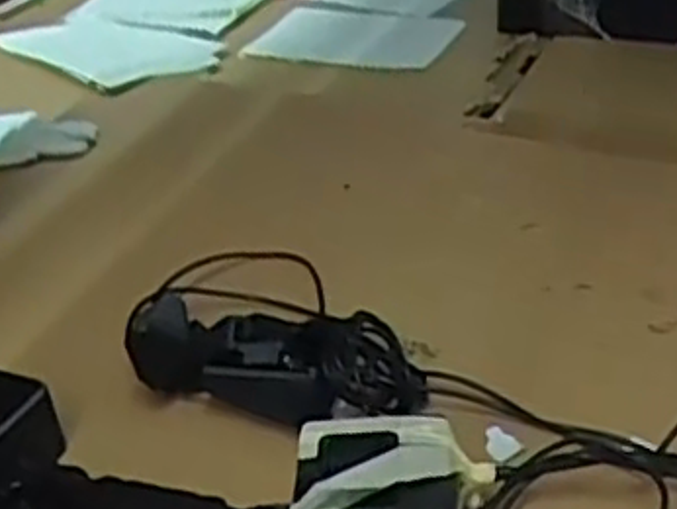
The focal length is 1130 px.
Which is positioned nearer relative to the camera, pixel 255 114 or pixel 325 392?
pixel 325 392

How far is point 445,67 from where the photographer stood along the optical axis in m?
1.049

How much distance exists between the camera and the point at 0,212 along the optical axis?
924 millimetres

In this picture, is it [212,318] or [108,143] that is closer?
[212,318]

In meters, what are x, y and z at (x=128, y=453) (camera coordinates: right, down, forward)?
(-0.124, 0.117, 0.673)

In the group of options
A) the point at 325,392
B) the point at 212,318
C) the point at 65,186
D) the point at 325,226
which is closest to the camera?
the point at 325,392

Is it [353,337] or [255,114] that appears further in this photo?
[255,114]

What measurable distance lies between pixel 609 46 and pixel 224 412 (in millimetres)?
552

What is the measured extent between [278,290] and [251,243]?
4.07 inches

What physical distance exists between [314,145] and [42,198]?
0.223 metres

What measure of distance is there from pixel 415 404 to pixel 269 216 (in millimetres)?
275

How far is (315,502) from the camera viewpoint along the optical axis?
0.533m

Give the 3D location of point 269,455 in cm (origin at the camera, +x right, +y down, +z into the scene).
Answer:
(-4.0, 11.5, 64.8)

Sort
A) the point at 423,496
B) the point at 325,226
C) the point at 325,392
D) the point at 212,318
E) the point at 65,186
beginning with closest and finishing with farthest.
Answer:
the point at 423,496
the point at 325,392
the point at 212,318
the point at 325,226
the point at 65,186

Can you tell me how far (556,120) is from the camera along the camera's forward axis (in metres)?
0.949

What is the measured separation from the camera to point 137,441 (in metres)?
0.672

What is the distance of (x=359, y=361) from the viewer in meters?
0.659

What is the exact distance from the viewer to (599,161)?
0.868 m

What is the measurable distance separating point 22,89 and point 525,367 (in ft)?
1.896

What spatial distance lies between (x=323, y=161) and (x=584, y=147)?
0.207m

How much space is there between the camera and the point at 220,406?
66.2cm

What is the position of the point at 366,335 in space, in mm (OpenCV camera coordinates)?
(17, 49, 684)

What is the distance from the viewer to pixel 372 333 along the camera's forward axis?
684 millimetres
